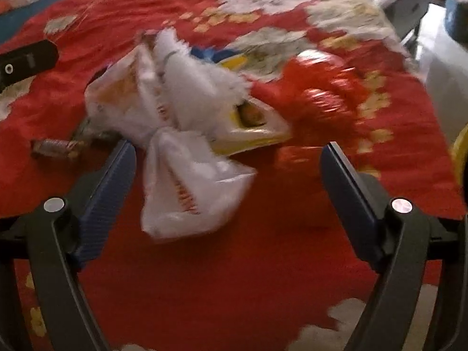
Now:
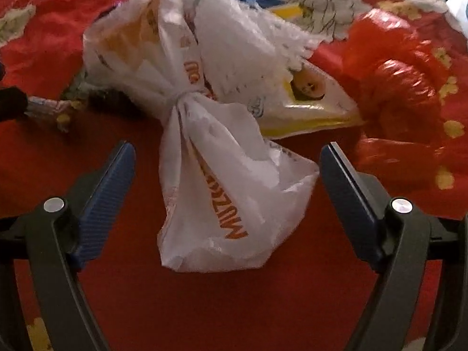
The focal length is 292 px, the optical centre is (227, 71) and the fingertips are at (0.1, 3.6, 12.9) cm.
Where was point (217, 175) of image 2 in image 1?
[178, 177]
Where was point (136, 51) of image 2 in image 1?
[124, 100]
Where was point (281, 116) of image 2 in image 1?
[227, 139]
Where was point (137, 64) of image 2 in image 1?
[125, 110]
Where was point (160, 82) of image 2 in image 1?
[141, 121]
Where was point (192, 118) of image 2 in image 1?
[163, 143]
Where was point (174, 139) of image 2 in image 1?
[152, 158]
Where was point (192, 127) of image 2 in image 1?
[163, 148]
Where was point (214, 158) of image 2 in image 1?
[177, 166]
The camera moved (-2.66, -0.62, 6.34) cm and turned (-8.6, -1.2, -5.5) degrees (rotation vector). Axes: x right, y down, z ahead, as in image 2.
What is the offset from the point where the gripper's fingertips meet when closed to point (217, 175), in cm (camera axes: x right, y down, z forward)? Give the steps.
In image 1: (178, 177)
Lens distortion: small
Without the rotation = (178, 177) rotated by (8.6, 1.2, 5.5) degrees = (179, 125)
Parallax in y = 125 - 175 = -50 px
Pixels from centre = 125 - 71 = 54 px
Depth = (focal length × move down - pixels from centre × move ahead) / parallax = (292 × (-0.62) - 54 × 6.34) / (-50) = (-181.04 - 342.36) / (-50) = -523.4 / (-50) = 10.5 cm
Right of the camera ≈ -0.4 cm
Down from the camera ≈ 3.9 cm
Offset = (right, down, depth) - fingertips = (-0.4, 3.9, 10.5) - (0.1, 3.6, 12.9) = (-0.5, 0.3, -2.4) cm
Between the fingers? yes
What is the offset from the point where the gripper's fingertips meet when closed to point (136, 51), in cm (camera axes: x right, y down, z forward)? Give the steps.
In image 1: (124, 100)
Lens distortion: small
Without the rotation = (124, 100) rotated by (8.6, 1.2, 5.5) degrees = (131, 46)
Parallax in x = 131 - 136 = -5 px, too small to triangulate
Depth ≈ 15.5 cm
Right of the camera ≈ -5.0 cm
Down from the camera ≈ -1.1 cm
Offset = (right, down, depth) - fingertips = (-5.0, -1.1, 15.5) - (0.1, 3.6, 12.9) = (-5.1, -4.7, 2.6) cm
Between the fingers? no
